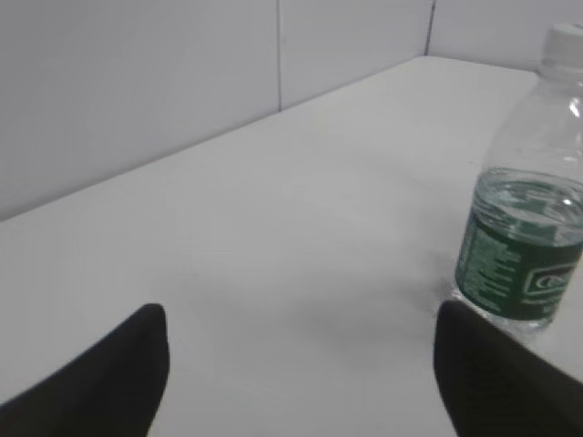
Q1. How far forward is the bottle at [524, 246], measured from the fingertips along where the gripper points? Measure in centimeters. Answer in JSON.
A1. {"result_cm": 10.5}

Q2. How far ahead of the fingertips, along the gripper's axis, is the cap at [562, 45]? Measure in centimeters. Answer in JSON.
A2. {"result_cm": 12.0}

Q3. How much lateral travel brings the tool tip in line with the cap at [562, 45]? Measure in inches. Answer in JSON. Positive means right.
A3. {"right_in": 4.7}

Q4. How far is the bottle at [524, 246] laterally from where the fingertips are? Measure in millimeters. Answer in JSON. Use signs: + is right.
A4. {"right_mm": 113}

